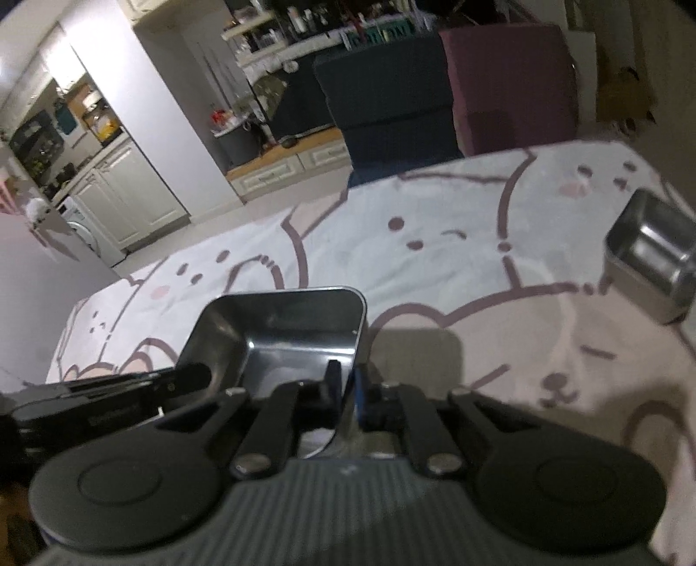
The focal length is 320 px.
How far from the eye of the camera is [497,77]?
48.48 inches

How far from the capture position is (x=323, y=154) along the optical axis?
1900 mm

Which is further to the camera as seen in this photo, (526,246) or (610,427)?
(526,246)

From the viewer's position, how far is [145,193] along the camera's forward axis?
6.549ft

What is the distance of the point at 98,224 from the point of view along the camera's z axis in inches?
83.47

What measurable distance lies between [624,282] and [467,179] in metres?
0.24

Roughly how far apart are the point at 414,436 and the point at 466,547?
3.1 cm

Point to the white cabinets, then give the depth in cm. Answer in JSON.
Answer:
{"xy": [126, 205], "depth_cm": 205.0}

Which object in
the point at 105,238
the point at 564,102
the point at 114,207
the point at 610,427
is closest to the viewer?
the point at 610,427

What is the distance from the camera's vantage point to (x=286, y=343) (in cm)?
21.5

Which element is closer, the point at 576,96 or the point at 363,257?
the point at 363,257

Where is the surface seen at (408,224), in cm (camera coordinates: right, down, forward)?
(7.1, -8.3, 36.6)

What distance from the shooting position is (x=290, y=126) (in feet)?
5.92

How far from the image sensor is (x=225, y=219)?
2.11 metres

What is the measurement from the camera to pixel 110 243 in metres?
2.28

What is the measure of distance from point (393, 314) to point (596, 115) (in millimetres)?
2435

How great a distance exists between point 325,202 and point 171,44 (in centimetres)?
208.7

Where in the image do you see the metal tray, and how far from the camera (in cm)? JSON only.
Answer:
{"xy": [283, 331], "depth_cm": 21.0}

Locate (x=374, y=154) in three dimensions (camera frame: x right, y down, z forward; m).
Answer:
(0.091, -0.476, 1.017)
